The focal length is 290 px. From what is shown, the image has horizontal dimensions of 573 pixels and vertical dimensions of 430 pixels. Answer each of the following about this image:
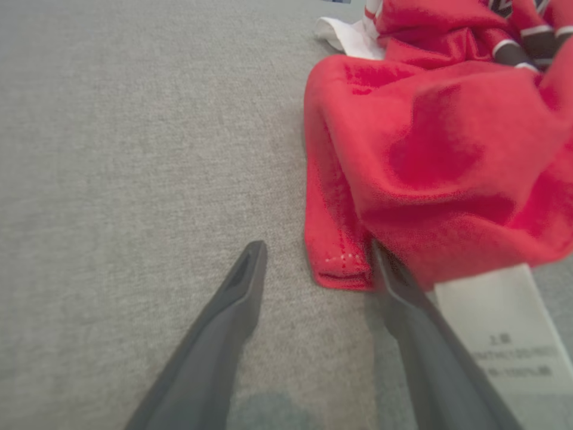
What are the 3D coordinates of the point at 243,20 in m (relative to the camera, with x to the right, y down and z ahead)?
(-0.030, -0.137, 0.214)

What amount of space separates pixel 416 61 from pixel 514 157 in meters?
0.11

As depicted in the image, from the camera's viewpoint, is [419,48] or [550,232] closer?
[550,232]

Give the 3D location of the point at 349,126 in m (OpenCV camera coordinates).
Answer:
(0.021, -0.029, 0.097)

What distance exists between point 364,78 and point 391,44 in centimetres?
4.4

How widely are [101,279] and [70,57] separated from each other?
124 millimetres

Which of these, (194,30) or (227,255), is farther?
(194,30)

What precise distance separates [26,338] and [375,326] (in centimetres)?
9.9

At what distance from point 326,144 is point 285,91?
0.210 ft

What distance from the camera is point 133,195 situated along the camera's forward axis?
108mm

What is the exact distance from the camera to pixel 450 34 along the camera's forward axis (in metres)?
0.14

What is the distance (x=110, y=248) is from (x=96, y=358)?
3.3 centimetres

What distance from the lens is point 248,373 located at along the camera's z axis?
82mm

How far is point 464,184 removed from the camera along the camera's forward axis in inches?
2.56

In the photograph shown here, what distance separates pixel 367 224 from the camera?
88mm

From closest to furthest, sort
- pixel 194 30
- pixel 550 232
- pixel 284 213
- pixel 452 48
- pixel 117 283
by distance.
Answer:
1. pixel 550 232
2. pixel 117 283
3. pixel 284 213
4. pixel 452 48
5. pixel 194 30

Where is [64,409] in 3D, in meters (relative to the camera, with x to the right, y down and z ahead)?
(-0.054, 0.047, 0.072)

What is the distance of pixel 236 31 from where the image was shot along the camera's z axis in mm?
198

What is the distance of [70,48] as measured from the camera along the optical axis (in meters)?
0.16

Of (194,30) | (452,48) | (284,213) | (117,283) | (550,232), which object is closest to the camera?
(550,232)

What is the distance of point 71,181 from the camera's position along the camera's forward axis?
0.11m

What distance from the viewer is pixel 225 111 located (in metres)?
0.14

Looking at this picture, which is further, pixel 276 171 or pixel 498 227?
pixel 276 171
